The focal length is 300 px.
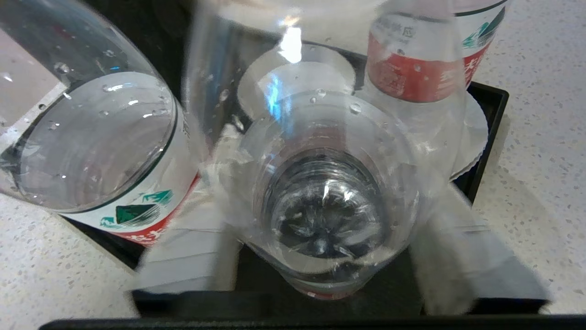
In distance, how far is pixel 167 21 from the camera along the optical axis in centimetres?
21.4

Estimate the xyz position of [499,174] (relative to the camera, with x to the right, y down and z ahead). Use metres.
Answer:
(0.146, 0.006, 0.208)

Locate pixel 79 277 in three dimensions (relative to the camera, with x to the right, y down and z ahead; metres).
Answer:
(-0.157, 0.082, 0.212)

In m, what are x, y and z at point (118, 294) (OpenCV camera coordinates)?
(-0.124, 0.090, 0.204)

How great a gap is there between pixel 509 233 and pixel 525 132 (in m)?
0.083

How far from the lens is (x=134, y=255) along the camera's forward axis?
21.2 centimetres

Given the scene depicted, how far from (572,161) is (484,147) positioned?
0.068 meters

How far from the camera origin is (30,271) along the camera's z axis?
0.218m

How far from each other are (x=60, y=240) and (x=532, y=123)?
0.375 metres

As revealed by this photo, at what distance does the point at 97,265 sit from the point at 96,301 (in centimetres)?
2.6

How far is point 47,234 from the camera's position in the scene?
0.231 metres

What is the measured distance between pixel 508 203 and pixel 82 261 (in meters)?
0.308

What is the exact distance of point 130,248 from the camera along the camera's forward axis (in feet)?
0.705

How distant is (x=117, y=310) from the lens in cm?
20.0

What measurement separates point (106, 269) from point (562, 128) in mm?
352

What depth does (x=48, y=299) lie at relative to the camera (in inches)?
8.15

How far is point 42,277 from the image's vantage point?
21.5 centimetres

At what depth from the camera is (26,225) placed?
0.237 meters
